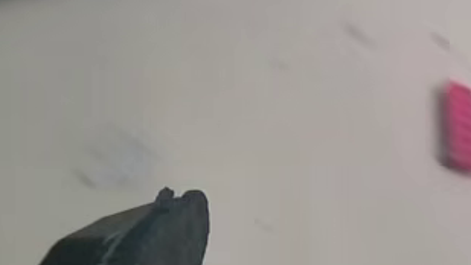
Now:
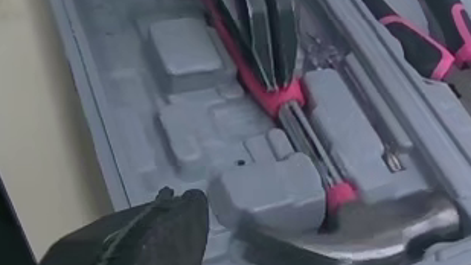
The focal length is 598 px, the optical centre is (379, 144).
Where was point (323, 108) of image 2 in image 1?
out of view
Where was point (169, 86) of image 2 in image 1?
out of view
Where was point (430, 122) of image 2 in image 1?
out of view
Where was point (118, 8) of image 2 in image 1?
out of view
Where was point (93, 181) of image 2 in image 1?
out of view
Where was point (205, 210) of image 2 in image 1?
on the gripper
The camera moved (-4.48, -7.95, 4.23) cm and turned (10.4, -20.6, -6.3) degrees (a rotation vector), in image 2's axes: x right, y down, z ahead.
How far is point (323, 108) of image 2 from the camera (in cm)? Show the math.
Match in image 1: out of view, so can't triangulate
Depth ≈ 23.5 cm
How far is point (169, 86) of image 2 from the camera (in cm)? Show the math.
Match in image 1: out of view, so can't triangulate
Depth ≈ 22.5 cm
